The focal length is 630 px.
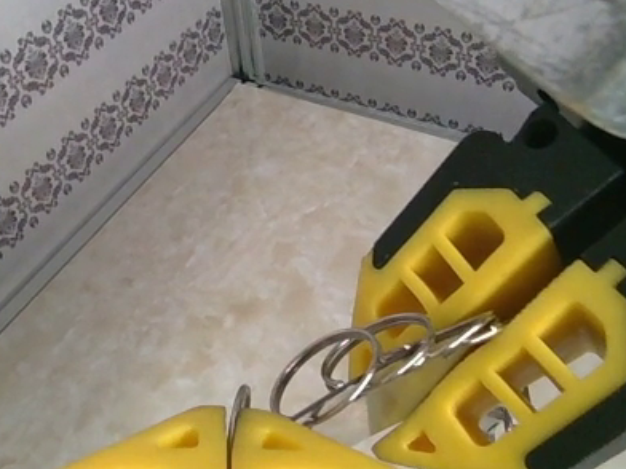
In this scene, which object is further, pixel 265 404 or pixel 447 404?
pixel 265 404

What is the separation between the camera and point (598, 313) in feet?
0.38

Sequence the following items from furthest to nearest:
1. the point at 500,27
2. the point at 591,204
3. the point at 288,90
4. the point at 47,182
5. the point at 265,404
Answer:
the point at 288,90 → the point at 47,182 → the point at 265,404 → the point at 591,204 → the point at 500,27

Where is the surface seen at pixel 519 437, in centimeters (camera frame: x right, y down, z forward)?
(3.8, 3.7, 12.3)

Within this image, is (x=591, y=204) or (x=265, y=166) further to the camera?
(x=265, y=166)

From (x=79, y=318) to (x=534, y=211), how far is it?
24.30 inches

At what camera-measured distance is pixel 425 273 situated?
14.2 cm

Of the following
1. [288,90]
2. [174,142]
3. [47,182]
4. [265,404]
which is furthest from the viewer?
[288,90]

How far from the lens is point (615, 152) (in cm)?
12.4

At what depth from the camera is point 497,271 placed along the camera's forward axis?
0.13m

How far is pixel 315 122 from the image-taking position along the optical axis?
0.86 m

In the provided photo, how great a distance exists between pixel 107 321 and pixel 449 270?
0.58 meters

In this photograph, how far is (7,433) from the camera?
1.889 feet

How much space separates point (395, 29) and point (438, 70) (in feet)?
0.26

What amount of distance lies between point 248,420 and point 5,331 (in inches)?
25.91

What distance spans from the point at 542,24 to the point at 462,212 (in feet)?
0.24

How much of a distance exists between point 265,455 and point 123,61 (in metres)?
0.75

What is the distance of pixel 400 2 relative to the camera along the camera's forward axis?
80.1 centimetres

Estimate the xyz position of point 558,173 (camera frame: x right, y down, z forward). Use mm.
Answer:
(46, -12, 126)

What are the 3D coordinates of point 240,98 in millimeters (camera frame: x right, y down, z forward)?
(-106, -199, 905)

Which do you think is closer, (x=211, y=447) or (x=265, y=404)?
(x=211, y=447)

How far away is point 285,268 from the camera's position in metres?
0.70

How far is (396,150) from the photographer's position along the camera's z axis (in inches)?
31.98
